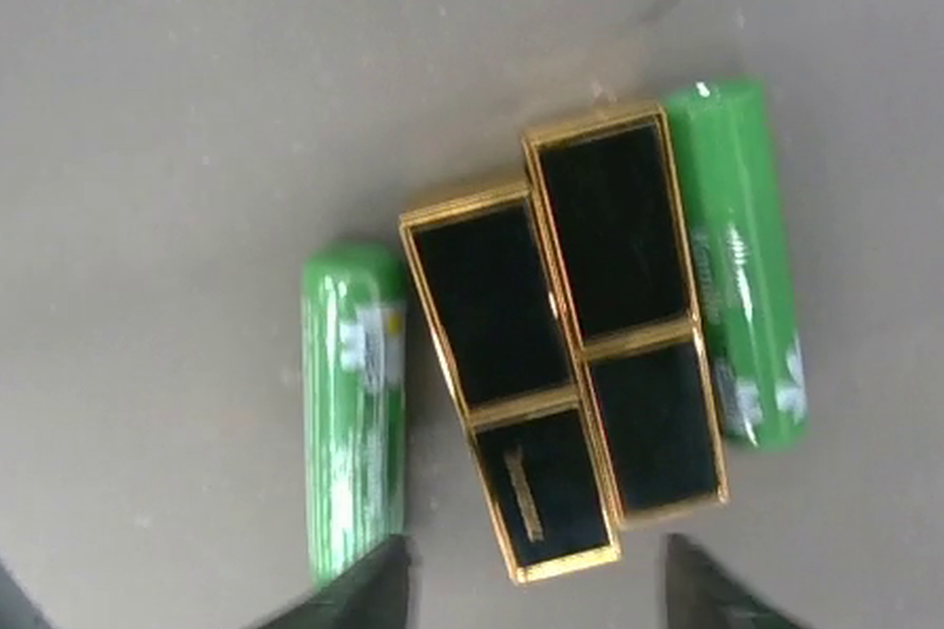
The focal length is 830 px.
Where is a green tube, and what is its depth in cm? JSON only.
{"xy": [719, 119], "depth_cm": 13.4}
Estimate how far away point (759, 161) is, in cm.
13.8
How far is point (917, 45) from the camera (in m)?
0.15
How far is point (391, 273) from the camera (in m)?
0.14
